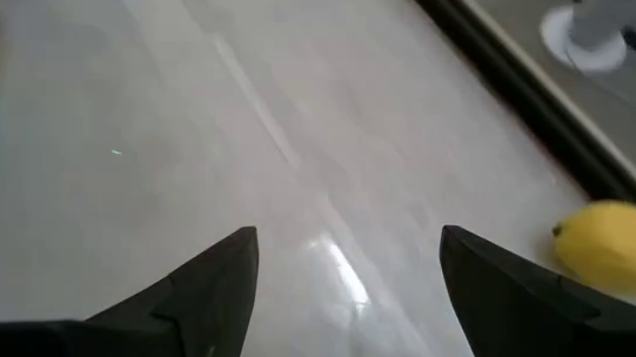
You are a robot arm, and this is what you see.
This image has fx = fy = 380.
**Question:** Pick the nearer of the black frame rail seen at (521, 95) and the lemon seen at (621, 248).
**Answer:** the lemon

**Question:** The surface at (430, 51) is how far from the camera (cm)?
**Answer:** 32.7 centimetres

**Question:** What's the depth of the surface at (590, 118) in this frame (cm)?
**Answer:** 28.6 centimetres

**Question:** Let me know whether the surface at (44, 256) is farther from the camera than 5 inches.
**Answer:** yes

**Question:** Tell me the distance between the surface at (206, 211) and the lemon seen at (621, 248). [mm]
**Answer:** 256 millimetres

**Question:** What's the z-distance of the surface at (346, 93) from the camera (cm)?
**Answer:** 30.8 centimetres

